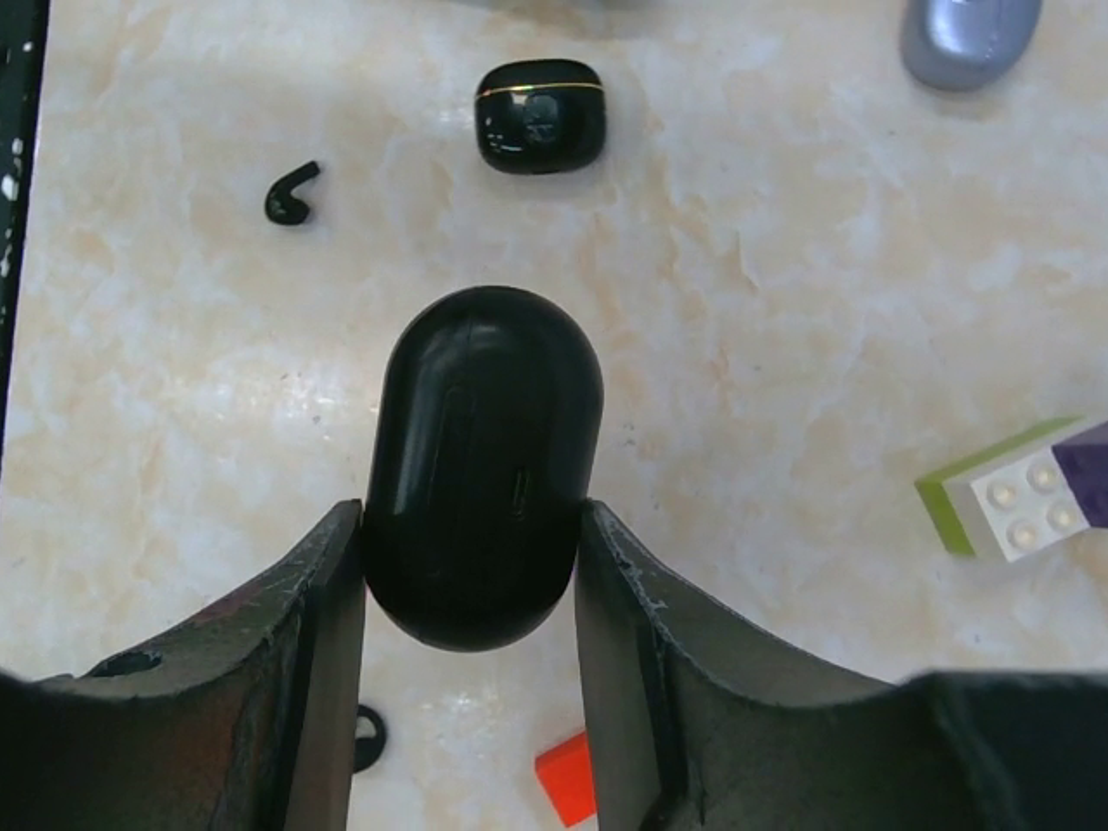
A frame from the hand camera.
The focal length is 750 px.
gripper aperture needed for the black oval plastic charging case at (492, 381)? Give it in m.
0.038 metres.
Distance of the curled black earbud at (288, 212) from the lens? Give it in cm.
31.0 centimetres.
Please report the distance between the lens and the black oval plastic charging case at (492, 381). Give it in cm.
12.8 centimetres.
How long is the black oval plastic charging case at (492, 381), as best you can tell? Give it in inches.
2.5 inches.
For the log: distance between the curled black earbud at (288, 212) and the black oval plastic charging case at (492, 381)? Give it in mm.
217 millimetres.
